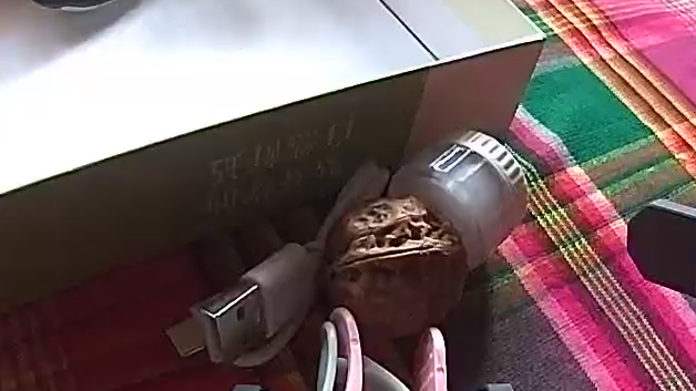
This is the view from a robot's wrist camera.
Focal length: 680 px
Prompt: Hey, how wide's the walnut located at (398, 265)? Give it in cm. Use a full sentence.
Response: The span of the walnut located at (398, 265) from edge to edge is 2.8 cm.

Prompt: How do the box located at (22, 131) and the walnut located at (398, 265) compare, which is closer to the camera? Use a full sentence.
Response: The nearer to the camera, of the box located at (22, 131) and the walnut located at (398, 265), is the walnut.

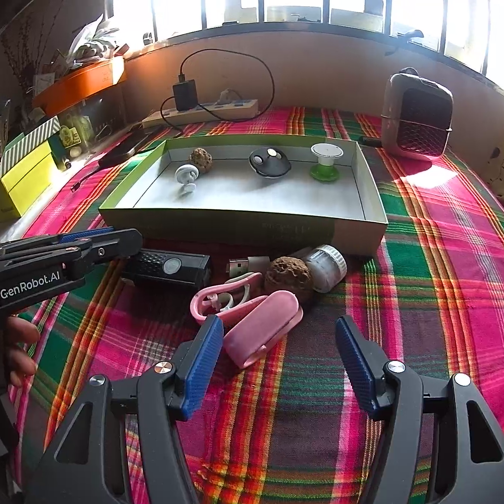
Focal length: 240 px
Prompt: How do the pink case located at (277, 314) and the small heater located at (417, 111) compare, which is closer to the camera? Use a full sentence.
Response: The nearer to the camera, of the pink case located at (277, 314) and the small heater located at (417, 111), is the pink case.

